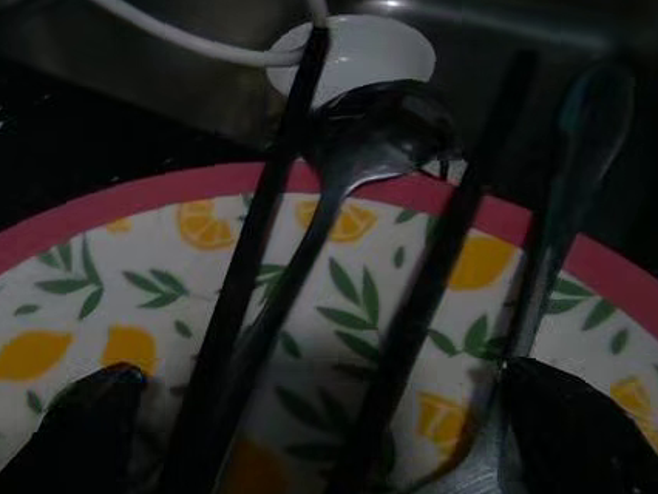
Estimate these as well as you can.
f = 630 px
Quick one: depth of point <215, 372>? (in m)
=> ~0.133 metres
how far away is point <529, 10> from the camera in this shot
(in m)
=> ~0.617 metres
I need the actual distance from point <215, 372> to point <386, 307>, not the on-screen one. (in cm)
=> ~4.4 centimetres
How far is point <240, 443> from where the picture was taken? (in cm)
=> ~12.7 centimetres
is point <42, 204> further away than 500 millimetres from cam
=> no
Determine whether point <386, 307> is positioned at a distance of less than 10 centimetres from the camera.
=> no
